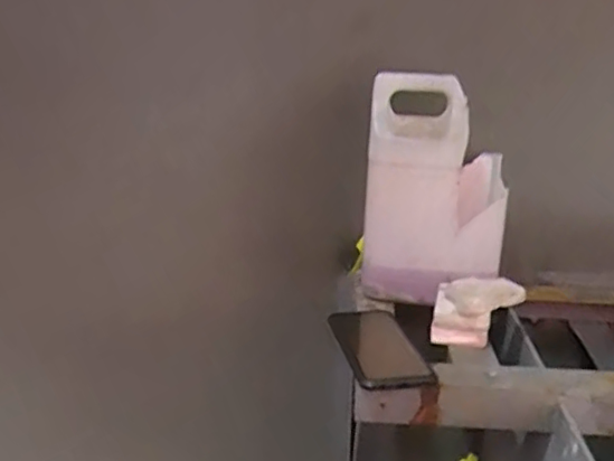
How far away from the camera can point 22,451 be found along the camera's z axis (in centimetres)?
132.0

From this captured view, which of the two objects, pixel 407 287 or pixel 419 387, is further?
pixel 407 287

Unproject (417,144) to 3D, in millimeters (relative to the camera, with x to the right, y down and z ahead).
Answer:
(135, -104, 814)

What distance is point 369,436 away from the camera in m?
1.073

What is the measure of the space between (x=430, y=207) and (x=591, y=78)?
0.951 ft

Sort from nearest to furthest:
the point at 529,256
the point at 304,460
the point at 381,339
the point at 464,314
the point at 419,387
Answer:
the point at 419,387 → the point at 464,314 → the point at 381,339 → the point at 529,256 → the point at 304,460

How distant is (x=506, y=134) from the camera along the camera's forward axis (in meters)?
0.927

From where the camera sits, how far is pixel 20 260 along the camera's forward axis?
1.091m

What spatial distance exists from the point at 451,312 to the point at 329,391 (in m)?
0.498

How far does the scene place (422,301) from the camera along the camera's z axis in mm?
868

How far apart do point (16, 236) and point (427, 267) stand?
64.8 centimetres

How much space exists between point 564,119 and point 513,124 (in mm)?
68

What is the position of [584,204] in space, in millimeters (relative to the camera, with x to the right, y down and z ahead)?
(388, -37, 939)

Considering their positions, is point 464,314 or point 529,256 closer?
point 464,314

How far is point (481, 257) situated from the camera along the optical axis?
855 mm

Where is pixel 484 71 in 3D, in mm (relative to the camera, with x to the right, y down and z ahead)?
(237, -213, 894)

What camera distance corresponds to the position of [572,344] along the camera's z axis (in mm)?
966

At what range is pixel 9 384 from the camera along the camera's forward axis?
4.184 ft

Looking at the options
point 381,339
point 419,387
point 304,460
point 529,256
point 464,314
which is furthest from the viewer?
point 304,460

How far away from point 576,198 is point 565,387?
13.39 inches

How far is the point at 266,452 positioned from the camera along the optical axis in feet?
4.155

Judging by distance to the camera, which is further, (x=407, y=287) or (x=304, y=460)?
(x=304, y=460)

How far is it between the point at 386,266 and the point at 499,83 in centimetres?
29.0
